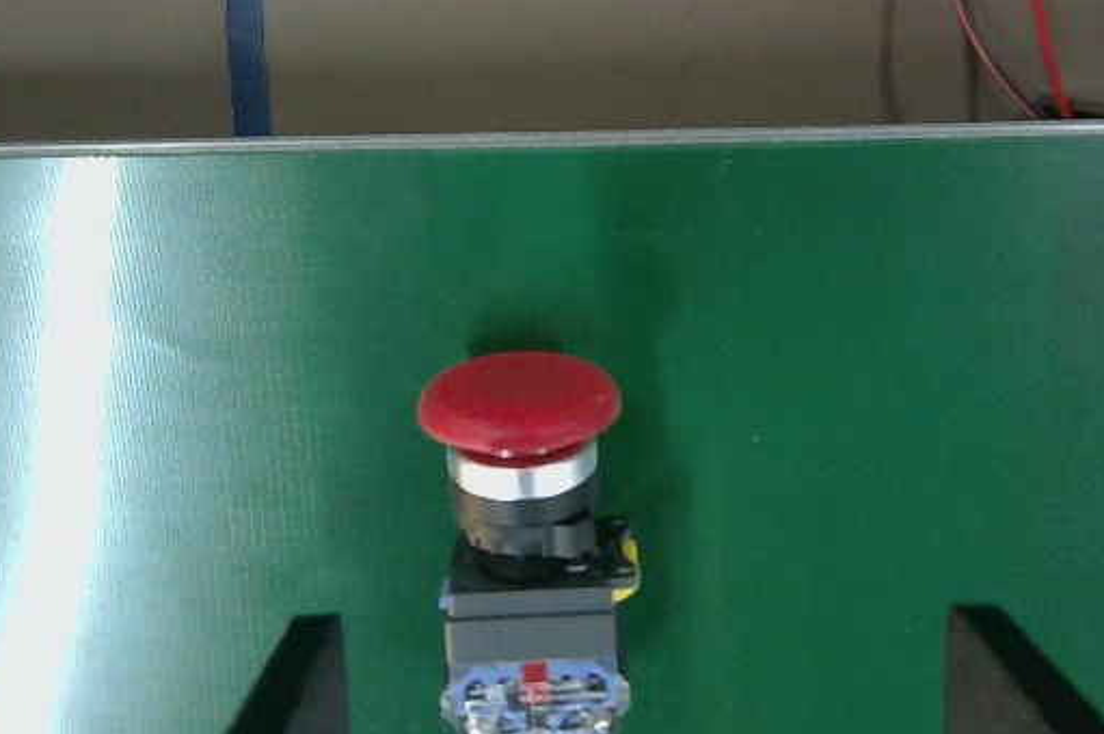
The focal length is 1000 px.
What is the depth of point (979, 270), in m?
0.206
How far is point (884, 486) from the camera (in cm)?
21.5
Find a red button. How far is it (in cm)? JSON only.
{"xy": [508, 409], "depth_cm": 18.6}
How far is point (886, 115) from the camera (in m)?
0.267
